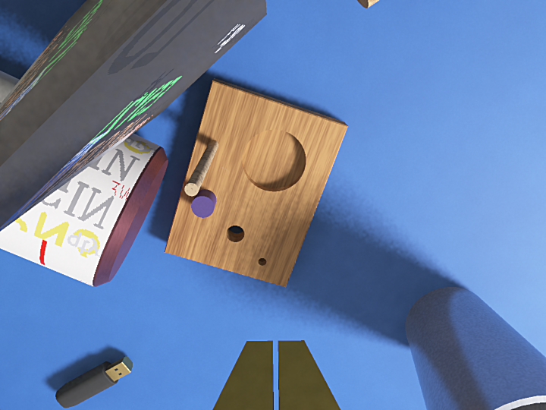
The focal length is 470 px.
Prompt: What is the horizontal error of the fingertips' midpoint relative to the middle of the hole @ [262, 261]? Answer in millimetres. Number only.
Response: 33

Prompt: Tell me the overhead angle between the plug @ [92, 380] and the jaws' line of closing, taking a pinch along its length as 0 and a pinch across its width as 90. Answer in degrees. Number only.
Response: 31

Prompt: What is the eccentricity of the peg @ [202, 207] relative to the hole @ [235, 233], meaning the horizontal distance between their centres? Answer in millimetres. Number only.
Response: 23

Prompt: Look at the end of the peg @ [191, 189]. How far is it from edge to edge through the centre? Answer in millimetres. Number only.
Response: 5

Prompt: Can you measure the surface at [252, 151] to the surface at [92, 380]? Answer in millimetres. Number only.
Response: 157

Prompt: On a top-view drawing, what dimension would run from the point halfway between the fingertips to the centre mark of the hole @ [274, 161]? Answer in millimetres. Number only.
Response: 19

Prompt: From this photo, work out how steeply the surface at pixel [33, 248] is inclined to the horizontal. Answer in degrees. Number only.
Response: 26

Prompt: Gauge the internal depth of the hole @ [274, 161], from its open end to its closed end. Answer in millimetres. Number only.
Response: 5

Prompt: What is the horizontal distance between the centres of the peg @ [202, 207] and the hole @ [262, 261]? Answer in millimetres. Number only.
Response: 43

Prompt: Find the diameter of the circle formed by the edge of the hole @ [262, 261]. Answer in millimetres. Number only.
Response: 4

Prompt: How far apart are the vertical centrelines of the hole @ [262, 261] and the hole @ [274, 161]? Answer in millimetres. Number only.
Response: 52

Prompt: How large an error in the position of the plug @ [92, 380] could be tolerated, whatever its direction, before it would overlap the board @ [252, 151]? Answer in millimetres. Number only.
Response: 74

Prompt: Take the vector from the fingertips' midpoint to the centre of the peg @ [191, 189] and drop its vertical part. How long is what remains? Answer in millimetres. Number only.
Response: 38

